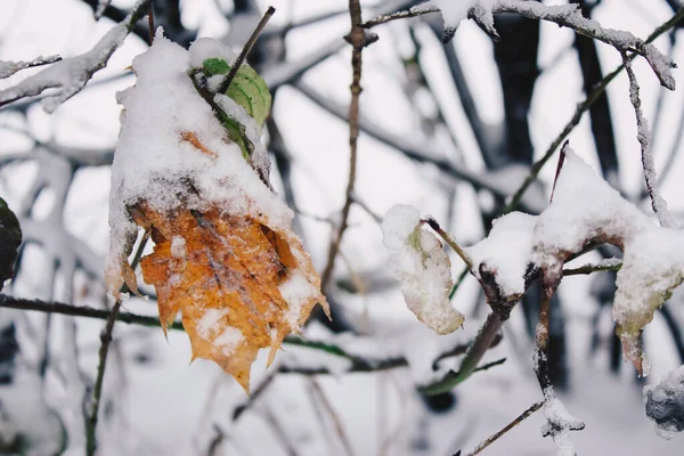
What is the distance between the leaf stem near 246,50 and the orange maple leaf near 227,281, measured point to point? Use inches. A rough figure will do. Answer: 3 inches.
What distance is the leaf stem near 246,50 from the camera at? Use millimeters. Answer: 199 millimeters.
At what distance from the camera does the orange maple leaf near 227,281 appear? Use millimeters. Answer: 215 millimeters.
